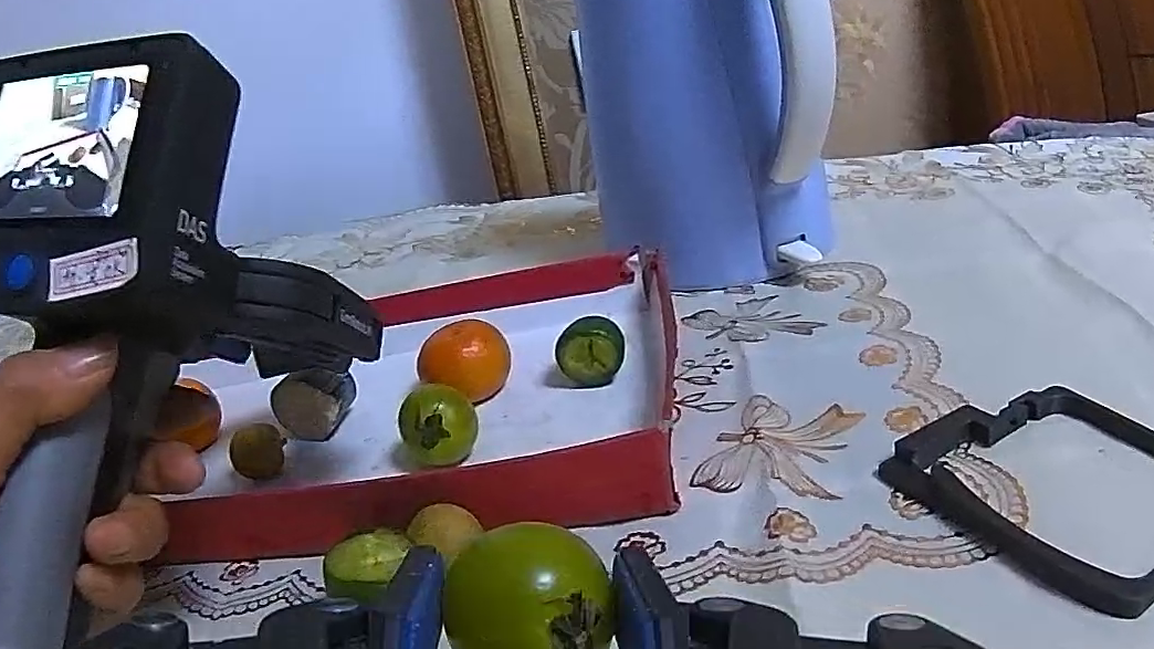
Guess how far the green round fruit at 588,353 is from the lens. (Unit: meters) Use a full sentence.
Seen from the camera, the green round fruit at 588,353 lies at a depth of 0.379 meters.

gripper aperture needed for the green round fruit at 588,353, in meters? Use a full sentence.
To grasp the green round fruit at 588,353, the gripper must open about 0.032 meters.

